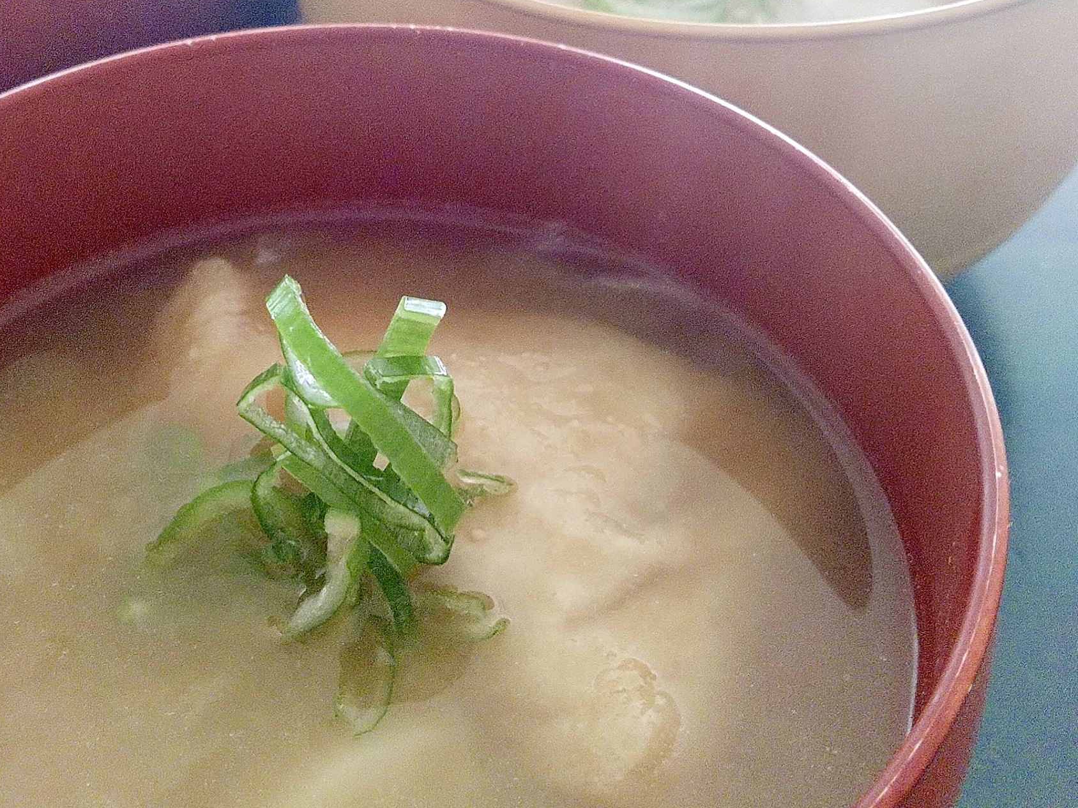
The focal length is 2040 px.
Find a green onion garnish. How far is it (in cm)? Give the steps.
Location: (350, 495)
Opposite edges: (288, 277), (380, 717)
Span in the image = √((380 - 288)² + (717 - 277)²) = 450 px
Real span ≈ 3.9 cm
Distance = focal length × real span / span in the image = 2040 × 3.9 / 450 = 17.7 cm
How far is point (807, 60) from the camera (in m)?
0.189
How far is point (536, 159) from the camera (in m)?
0.206
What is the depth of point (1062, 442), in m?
0.216
